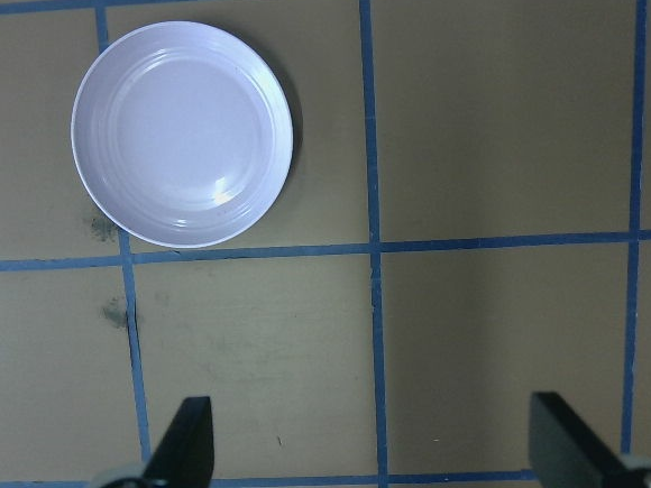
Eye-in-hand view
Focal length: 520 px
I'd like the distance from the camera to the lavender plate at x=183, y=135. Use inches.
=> 19.0 inches
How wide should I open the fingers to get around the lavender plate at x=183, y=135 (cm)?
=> 20.0 centimetres
